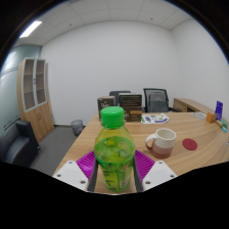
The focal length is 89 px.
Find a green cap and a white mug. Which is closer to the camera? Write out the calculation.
Green cap: pixel (112, 117), depth ≈ 9.0 cm
White mug: pixel (162, 141), depth ≈ 23.2 cm
Compare the depths: 9.0 < 23.2
Closer: green cap
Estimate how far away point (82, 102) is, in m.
1.79
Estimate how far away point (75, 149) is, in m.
0.31
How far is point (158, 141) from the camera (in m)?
0.24
